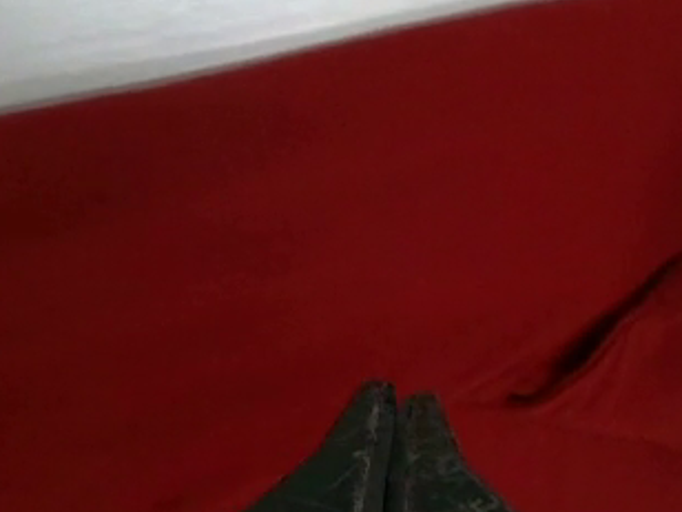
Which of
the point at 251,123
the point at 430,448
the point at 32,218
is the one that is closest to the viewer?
the point at 430,448

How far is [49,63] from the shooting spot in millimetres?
188

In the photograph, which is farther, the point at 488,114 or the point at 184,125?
the point at 488,114

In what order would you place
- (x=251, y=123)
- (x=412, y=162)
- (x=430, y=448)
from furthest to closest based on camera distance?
(x=412, y=162) > (x=251, y=123) > (x=430, y=448)

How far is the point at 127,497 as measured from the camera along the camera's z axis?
221mm

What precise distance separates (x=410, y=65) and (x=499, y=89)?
0.03m

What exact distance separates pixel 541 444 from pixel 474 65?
14.3 cm

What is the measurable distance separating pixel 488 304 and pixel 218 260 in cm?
9.5

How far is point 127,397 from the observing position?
21.3cm

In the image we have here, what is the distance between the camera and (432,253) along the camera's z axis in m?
0.25

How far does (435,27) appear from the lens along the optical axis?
9.10 inches

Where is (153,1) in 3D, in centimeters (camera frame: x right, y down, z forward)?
(-4.0, -5.5, 19.5)

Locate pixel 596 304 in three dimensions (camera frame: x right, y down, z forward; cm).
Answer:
(9.1, 1.7, 29.8)

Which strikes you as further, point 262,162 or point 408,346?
point 408,346

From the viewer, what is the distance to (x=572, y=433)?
314mm

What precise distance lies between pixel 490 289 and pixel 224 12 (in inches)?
4.61

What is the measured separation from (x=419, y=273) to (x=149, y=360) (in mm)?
80

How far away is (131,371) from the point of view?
211 millimetres

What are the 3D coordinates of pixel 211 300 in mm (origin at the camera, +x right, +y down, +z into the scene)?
(-31, 11, 217)

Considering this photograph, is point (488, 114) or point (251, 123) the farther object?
point (488, 114)

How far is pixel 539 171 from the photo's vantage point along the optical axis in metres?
0.26

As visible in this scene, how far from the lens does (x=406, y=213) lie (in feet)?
0.79

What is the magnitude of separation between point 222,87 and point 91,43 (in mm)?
30
